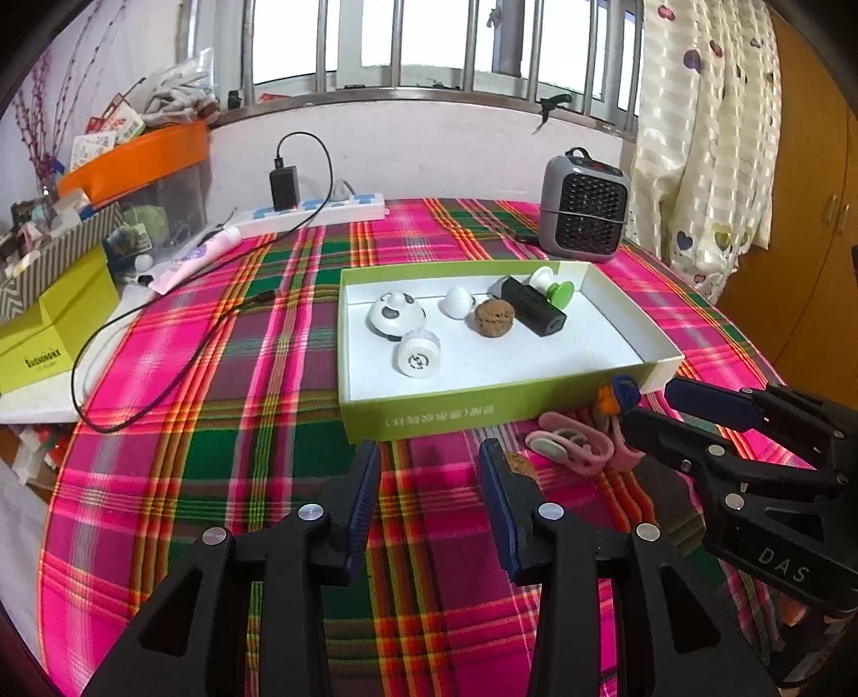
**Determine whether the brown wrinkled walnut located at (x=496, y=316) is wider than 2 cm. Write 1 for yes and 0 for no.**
1

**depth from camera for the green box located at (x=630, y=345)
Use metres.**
0.254

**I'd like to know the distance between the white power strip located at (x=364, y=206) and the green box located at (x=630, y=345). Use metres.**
0.392

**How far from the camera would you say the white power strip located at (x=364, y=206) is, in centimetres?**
43.8

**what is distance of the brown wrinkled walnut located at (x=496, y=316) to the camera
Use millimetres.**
238

